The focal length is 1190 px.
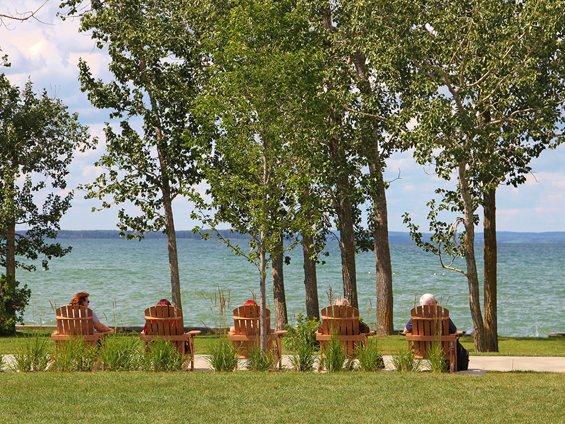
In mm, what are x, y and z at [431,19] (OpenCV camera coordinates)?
(2899, -3749, 23153)

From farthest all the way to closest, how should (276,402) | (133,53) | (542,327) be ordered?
1. (542,327)
2. (133,53)
3. (276,402)

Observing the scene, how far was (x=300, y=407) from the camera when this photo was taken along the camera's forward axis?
1182cm

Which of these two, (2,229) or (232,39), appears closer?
(232,39)

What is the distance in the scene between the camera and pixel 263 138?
17.1 m

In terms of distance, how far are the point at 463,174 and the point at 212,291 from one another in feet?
159

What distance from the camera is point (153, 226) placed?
2902cm

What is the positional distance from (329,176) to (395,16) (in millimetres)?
4548

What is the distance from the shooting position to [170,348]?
1572cm

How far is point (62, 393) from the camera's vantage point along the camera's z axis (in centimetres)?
1276

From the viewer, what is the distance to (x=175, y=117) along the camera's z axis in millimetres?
28393

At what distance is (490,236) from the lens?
26386 millimetres

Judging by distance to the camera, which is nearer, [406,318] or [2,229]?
[2,229]

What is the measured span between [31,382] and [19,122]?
60.3 ft

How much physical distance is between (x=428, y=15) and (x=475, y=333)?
6630mm

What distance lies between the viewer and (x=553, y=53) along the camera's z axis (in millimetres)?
22807

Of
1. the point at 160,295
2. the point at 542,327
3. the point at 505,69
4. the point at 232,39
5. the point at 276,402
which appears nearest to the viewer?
the point at 276,402

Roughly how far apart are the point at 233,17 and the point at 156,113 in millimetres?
12172

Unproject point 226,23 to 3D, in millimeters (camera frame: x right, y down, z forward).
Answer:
(-813, -2729, 17173)

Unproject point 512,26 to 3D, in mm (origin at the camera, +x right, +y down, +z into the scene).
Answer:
(4160, -3361, 21480)

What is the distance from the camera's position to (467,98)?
22.9 metres

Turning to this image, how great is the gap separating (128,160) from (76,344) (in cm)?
1290

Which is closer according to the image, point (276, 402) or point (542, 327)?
point (276, 402)
